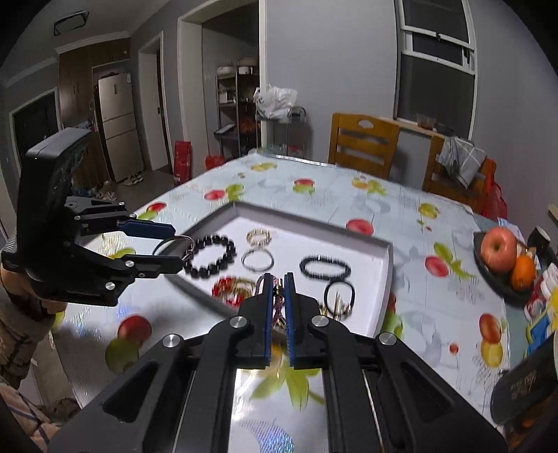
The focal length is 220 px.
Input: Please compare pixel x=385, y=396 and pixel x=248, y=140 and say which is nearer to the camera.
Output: Pixel x=385, y=396.
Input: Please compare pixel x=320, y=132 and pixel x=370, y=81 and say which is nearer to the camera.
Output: Pixel x=370, y=81.
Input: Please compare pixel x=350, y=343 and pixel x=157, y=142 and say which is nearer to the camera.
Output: Pixel x=350, y=343.
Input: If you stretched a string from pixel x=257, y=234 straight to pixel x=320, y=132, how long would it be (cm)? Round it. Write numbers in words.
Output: One hundred twenty-two centimetres.
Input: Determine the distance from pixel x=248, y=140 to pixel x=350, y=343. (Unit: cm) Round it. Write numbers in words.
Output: Two hundred seventy-two centimetres.
